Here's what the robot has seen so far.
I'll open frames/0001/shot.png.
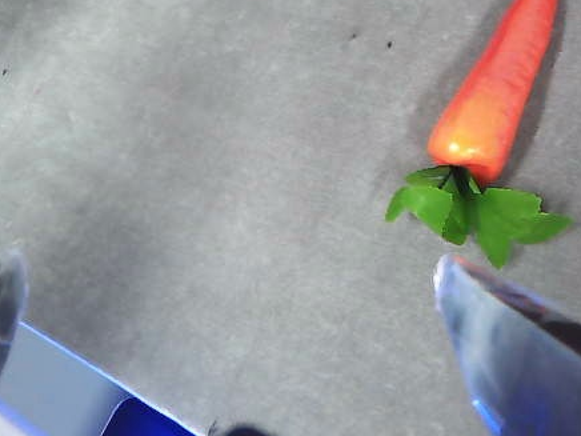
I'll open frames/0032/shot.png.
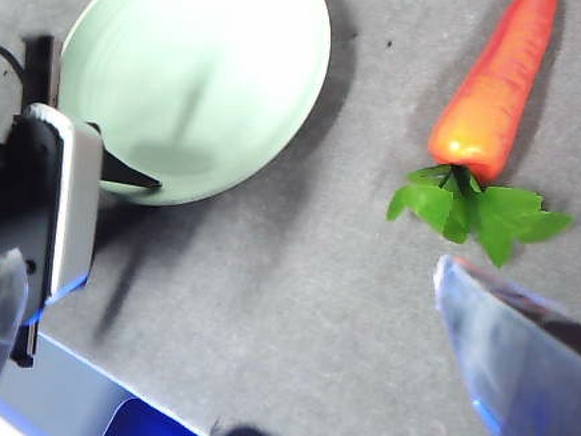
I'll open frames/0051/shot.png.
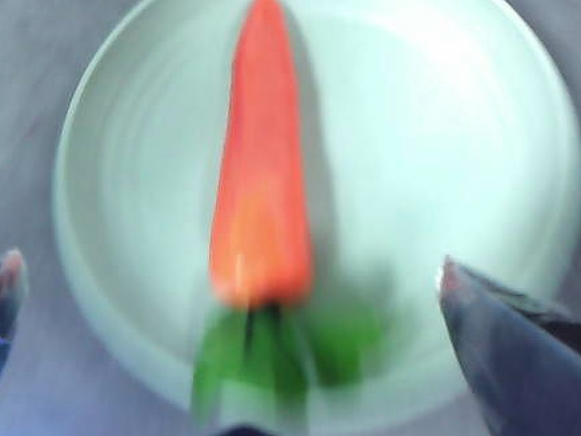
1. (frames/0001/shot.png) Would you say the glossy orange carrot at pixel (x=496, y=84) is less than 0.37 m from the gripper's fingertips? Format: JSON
{"result": true}
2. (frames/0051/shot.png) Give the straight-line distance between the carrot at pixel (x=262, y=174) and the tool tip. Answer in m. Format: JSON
{"result_m": 0.088}
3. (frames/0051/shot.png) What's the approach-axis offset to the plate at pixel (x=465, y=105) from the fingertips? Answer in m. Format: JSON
{"result_m": 0.117}
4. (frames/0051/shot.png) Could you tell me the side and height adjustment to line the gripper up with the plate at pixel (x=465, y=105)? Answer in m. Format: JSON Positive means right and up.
{"right_m": 0.092, "up_m": 0.004}
